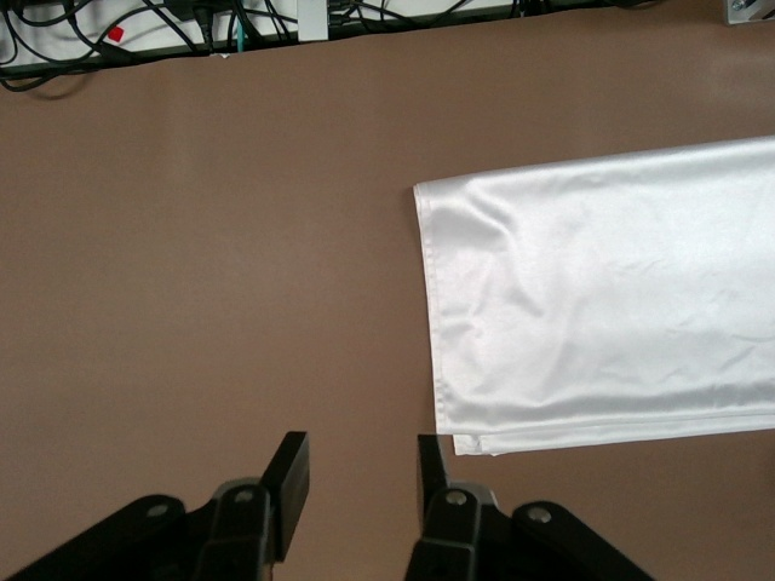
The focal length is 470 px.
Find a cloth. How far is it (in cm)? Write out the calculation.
Location: (601, 289)
Edge pixels: (594, 158), (620, 440)
Size in pixels = sqrt((620 - 594)^2 + (440 - 158)^2) = 283 px
Real size ≈ 35.0 cm
Depth = focal length * real size / size in pixels = 470 * 35.0 / 283 = 58.1 cm
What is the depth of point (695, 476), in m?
0.58
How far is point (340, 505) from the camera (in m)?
0.61
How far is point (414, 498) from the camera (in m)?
0.61
